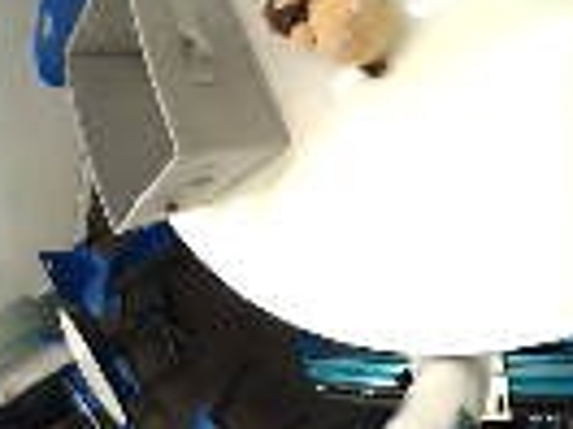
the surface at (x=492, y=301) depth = 11 in.
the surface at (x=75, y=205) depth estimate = 124 in.
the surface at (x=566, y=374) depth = 11 in.
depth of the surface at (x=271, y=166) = 18 in.
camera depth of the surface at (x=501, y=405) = 13 in.
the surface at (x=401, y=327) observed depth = 14 in.
